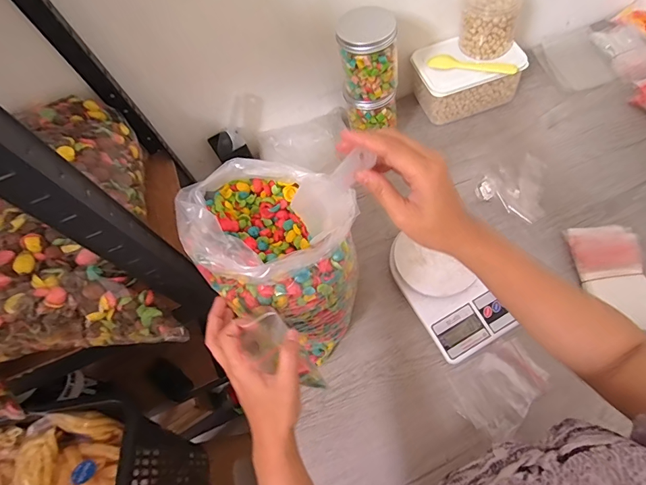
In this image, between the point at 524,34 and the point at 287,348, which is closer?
the point at 287,348

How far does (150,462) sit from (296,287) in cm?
42.8

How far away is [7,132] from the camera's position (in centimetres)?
31.4

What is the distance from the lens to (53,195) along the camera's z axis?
34.7cm

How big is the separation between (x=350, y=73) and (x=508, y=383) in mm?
523

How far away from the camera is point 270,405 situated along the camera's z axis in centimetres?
35.4

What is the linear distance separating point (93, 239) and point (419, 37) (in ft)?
2.11

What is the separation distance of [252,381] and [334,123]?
0.53 m

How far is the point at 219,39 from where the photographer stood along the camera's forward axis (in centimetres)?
63.1

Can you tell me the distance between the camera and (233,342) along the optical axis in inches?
14.81

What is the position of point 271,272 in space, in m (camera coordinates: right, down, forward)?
(-0.048, 0.029, 0.378)

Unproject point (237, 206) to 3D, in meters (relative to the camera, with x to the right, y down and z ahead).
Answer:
(-0.102, -0.044, 0.488)

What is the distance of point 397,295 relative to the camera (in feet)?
2.02

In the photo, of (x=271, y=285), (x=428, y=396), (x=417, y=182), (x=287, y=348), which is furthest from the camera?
(x=428, y=396)

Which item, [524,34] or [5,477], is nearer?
[5,477]

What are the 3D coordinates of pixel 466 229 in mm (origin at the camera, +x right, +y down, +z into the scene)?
(115, -10, 295)

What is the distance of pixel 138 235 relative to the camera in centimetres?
45.6

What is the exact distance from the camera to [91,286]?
467mm

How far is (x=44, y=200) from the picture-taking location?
0.35 meters

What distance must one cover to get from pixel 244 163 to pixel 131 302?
0.21 metres

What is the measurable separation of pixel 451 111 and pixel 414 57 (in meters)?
0.12

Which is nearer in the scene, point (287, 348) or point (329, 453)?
point (287, 348)

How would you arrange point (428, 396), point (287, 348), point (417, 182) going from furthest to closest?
point (428, 396)
point (287, 348)
point (417, 182)
